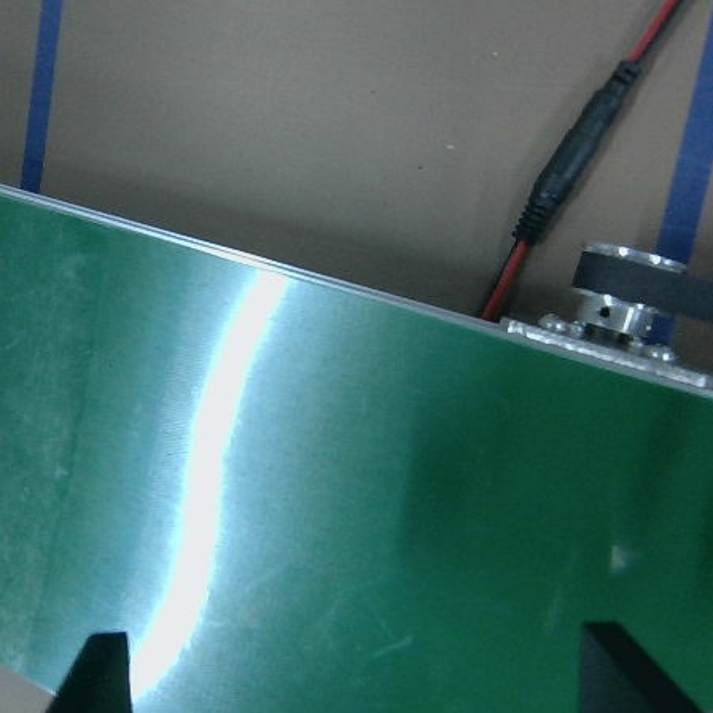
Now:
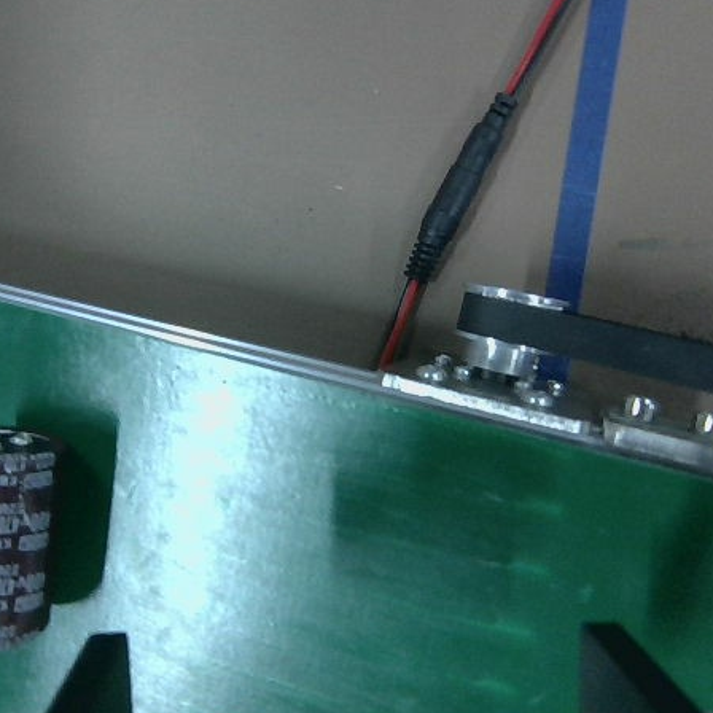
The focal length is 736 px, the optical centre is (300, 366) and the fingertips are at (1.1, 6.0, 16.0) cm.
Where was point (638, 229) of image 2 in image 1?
out of view
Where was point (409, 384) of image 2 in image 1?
[535, 333]
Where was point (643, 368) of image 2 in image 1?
out of view
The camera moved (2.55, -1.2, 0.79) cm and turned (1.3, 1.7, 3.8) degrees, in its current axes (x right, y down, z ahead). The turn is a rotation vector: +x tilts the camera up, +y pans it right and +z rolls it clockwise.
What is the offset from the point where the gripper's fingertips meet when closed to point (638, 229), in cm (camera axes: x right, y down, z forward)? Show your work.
In image 1: out of view, so can't triangulate
Depth by eye ≈ 21.6 cm
Right of the camera = (x − centre x) × depth ÷ focal length = (638 − 300) × 21.6 ÷ 736 = 9.9 cm
Down from the camera = (y − centre y) × depth ÷ focal length = (229 − 366) × 21.6 ÷ 736 = -4.0 cm
From the fingertips = (right, down, depth) − fingertips = (9.9, -4.0, 21.6) − (1.1, 6.0, 16.0) = (8.8, -10.0, 5.6) cm
Between the fingers? no
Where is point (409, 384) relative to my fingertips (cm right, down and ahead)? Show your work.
In image 1: (535, 333)
Lens distortion: small
Corrected for the turn = (535, 333) rotated by (-1.3, -1.7, -3.8) degrees = (509, 335)
Disparity in x = 509 − 409 = 100 px
Pixels from centre = 509 − 300 = 209 px
Depth = (focal length × move right − pixels from centre × move ahead) ÷ disparity = (736 × 2.55 − 209 × 0.79) ÷ 100 = (1876.8 − 165.11) ÷ 100 = 1711.69 ÷ 100 = 17.1 cm
Right of the camera = (x − centre x) × depth ÷ focal length = (409 − 300) × 17.1 ÷ 736 = 2.5 cm
Down from the camera = (y − centre y) × depth ÷ focal length = (384 − 366) × 17.1 ÷ 736 = 0.4 cm
From the fingertips = (right, down, depth) − fingertips = (2.5, 0.4, 17.1) − (1.1, 6.0, 16.0) = (1.4, -5.6, 1.1) cm
Between the fingers? no
